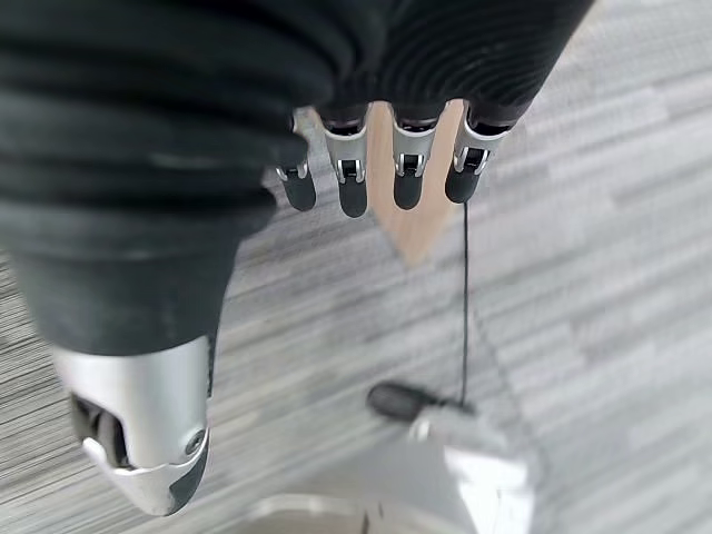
Determine whether the surface at 286,464 is positioned farther from the camera than the surface at 493,62. yes
From the camera, how far is the surface at 276,401 (metres)? Around 0.604 m.
quick q: the surface at 29,415 under 1 m from the cam? yes
I'd like the distance from the camera to the surface at 468,330. [metres] Maybe 0.616 m.
If I'm looking through this camera, how far away is the surface at 505,399 (metres)? The camera is 0.600 m from the surface at 505,399.
What's the distance from my viewpoint to the surface at 213,428 (metres)? Around 0.600 m.
